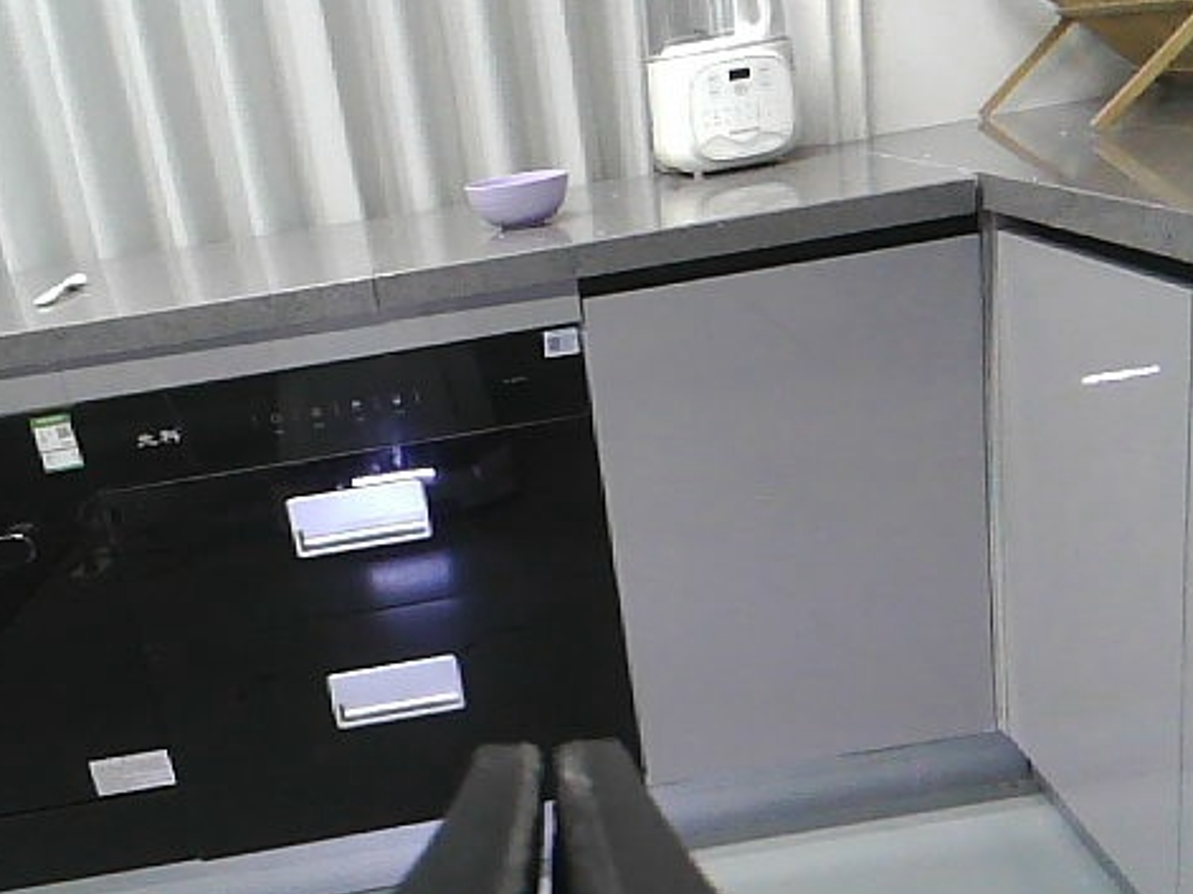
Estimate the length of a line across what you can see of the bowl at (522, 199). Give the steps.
Physical size ≈ 12.1 cm
Endpoints: (471, 207), (566, 194)
Size in the image = √((566 − 471)² + (207 − 194)²) = 96 px
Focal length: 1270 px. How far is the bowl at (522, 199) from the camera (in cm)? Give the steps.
Distance = focal length × physical size / size in the image = 1270 × 12.1 / 96 = 160.1 cm
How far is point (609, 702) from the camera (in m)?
1.643
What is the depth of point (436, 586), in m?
1.567
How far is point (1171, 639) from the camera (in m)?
1.174
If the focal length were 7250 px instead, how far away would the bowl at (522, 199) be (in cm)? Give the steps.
Distance = focal length × physical size / size in the image = 7250 × 12.1 / 96 = 913.8 cm
